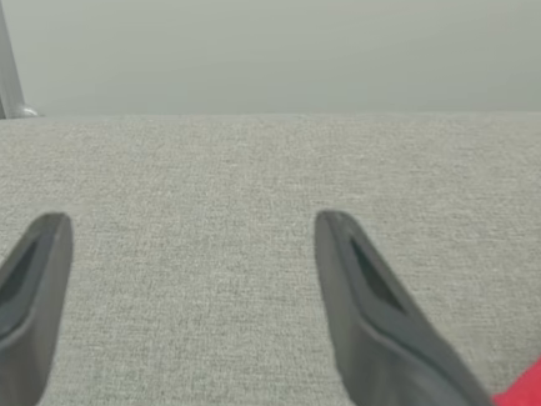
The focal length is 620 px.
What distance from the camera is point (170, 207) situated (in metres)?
0.324

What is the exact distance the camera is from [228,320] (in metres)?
0.258

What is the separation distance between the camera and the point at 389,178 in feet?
1.149

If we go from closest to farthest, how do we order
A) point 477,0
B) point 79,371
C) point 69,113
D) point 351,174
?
point 79,371 → point 351,174 → point 477,0 → point 69,113

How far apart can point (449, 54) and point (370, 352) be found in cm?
61.7

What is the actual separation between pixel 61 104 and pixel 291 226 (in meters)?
0.482

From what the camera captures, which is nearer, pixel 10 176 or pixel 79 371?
pixel 79 371

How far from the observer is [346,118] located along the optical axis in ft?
1.418

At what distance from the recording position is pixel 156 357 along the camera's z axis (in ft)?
0.790

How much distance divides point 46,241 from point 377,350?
0.052 metres

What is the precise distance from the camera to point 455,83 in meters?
0.676

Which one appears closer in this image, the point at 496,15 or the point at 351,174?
the point at 351,174

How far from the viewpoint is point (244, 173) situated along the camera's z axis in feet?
1.158

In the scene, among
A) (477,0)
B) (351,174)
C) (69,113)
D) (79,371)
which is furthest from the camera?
(69,113)

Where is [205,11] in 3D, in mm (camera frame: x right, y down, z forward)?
(-68, -200, 630)

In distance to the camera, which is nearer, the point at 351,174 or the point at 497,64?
the point at 351,174

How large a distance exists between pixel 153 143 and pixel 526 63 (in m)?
0.439

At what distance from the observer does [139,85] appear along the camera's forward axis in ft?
2.236

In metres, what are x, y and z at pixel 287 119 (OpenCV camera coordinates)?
(0.011, -0.058, 0.429)

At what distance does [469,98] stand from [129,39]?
1.203 ft

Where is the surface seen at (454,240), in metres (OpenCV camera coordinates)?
(0.084, 0.017, 0.301)

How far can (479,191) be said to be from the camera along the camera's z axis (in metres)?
0.337

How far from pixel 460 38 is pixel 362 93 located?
10.8cm
